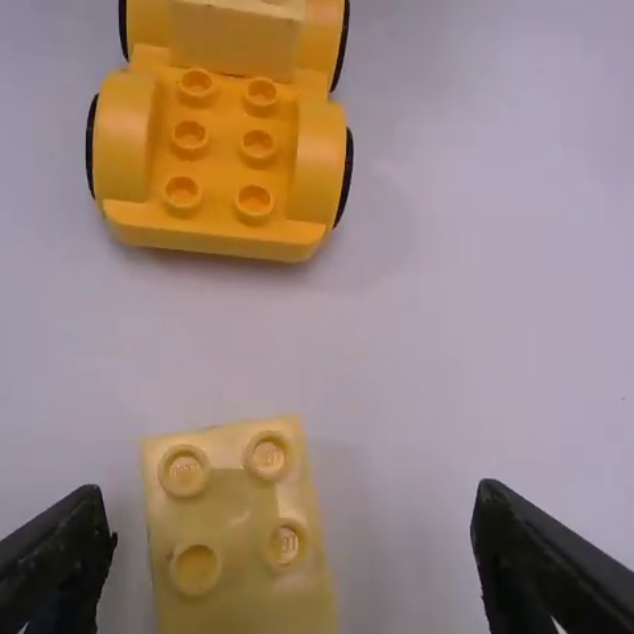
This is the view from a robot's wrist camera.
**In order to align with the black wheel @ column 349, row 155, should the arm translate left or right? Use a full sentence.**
To line up with the black wheel @ column 349, row 155, the gripper must shift right.

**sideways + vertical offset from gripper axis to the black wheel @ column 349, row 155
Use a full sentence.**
To line the gripper up with the black wheel @ column 349, row 155 in its own frame, it should move 1.4 cm right and 5.5 cm up.

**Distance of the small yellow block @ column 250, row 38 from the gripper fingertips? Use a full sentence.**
Measured from the fingertips, the small yellow block @ column 250, row 38 is 10.7 cm away.

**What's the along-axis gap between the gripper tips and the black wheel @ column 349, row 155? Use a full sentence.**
Along the gripper's pointing direction, the black wheel @ column 349, row 155 lies ahead of the fingertips by 5.9 cm.

